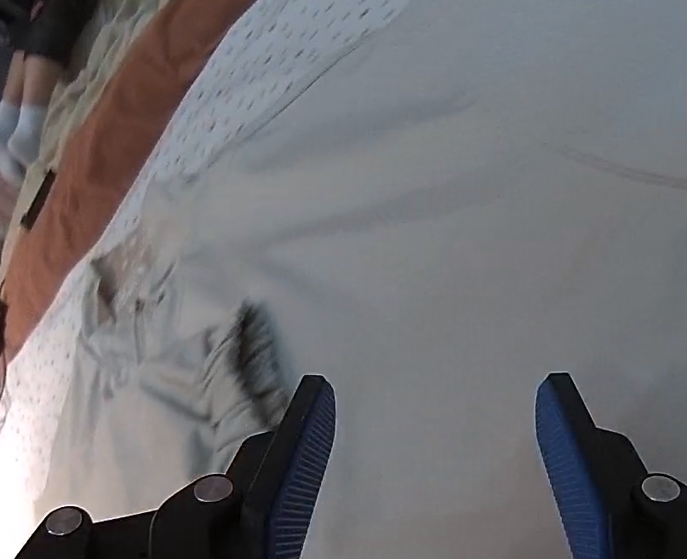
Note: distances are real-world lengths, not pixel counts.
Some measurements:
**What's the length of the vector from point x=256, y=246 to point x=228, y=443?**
Roughly 120 millimeters.

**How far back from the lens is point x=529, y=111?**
Roughly 207 millimeters.

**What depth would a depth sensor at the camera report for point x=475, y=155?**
Roughly 220 millimeters.

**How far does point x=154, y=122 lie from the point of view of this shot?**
Roughly 555 millimeters.

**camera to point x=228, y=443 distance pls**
Roughly 237 millimeters.

